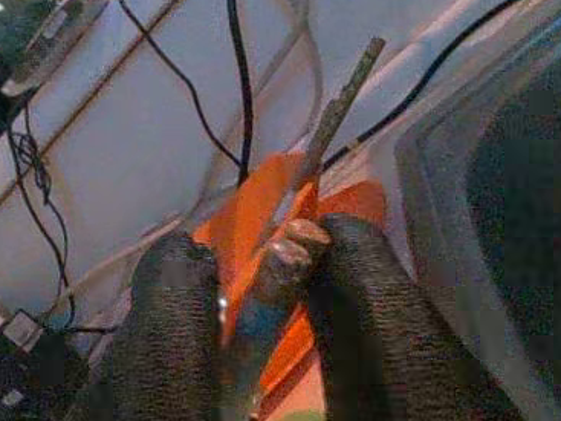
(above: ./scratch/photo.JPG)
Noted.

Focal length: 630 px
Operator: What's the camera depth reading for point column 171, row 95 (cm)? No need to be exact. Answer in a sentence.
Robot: The distance from the camera to point column 171, row 95 is 52 cm.
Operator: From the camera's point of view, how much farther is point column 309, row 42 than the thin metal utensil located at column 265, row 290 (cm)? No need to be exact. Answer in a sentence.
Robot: From the viewpoint, point column 309, row 42 is farther than the thin metal utensil located at column 265, row 290 by approximately 40 cm.
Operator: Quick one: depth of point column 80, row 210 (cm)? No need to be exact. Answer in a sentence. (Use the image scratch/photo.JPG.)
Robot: Seen from the camera, point column 80, row 210 lies at a depth of 58 cm.
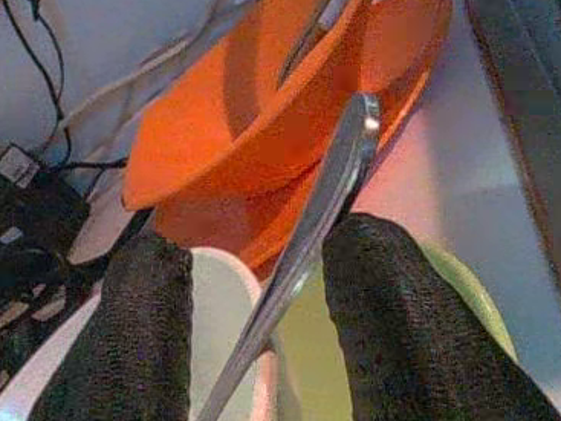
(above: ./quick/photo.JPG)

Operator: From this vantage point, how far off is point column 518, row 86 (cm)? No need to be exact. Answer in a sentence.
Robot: Along the camera's viewing axis, point column 518, row 86 is 26 cm out.
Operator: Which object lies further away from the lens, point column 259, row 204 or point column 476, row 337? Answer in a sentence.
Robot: Comparing how far point column 259, row 204 and point column 476, row 337 are from the camera, the farther is point column 259, row 204.
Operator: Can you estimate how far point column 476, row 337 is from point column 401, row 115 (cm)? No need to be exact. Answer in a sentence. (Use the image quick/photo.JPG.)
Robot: The distance separating point column 401, row 115 and point column 476, row 337 is roughly 22 cm.
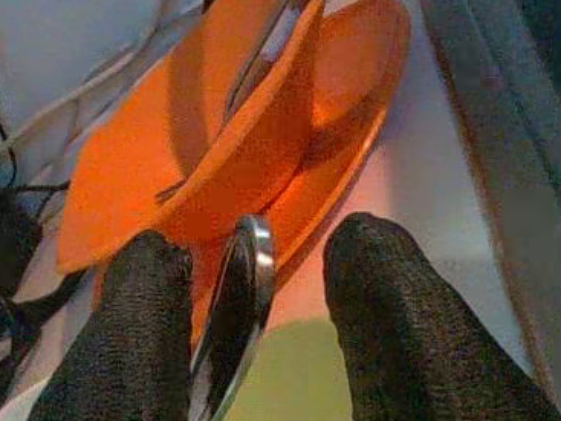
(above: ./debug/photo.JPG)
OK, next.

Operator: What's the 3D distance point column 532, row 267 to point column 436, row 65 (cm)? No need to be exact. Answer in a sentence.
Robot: The 3D distance between point column 532, row 267 and point column 436, row 65 comes to 12 cm.
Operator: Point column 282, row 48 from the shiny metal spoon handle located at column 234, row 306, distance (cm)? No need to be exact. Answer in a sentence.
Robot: A straight line from point column 282, row 48 to the shiny metal spoon handle located at column 234, row 306 would be 17 cm long.
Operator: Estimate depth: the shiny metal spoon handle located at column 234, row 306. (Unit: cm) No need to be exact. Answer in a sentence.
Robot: The shiny metal spoon handle located at column 234, row 306 sits 10 cm from the camera.
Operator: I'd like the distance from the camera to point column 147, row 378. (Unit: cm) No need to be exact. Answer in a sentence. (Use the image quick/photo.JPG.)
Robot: Along the camera's viewing axis, point column 147, row 378 is 7 cm out.
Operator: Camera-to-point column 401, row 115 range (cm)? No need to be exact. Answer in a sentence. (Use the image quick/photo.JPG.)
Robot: From the look of it, point column 401, row 115 is 28 cm from the camera.
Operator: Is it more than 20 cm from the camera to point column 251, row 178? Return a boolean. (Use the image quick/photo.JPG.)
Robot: True
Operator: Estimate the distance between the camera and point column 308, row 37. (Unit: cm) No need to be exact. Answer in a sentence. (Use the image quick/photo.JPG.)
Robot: From the look of it, point column 308, row 37 is 30 cm from the camera.
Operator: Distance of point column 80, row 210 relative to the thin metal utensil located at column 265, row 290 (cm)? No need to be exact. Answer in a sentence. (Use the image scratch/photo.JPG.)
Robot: The Euclidean distance from the thin metal utensil located at column 265, row 290 to point column 80, row 210 measures 53 cm.
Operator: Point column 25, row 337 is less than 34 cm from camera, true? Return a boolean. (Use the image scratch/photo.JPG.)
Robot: False
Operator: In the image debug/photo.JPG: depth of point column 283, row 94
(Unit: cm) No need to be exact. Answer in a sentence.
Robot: In camera coordinates, point column 283, row 94 has a depth of 23 cm.
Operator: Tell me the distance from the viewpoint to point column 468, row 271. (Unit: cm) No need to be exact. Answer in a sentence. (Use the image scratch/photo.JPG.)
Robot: Relative to the camera, point column 468, row 271 sits at a depth of 29 cm.
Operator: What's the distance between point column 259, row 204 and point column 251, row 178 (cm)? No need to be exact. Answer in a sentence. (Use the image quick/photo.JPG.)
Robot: Measured point to point, point column 259, row 204 and point column 251, row 178 are 4 cm apart.
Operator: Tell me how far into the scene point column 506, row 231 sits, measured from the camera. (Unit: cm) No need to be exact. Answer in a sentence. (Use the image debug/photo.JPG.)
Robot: Point column 506, row 231 sits 19 cm from the camera.
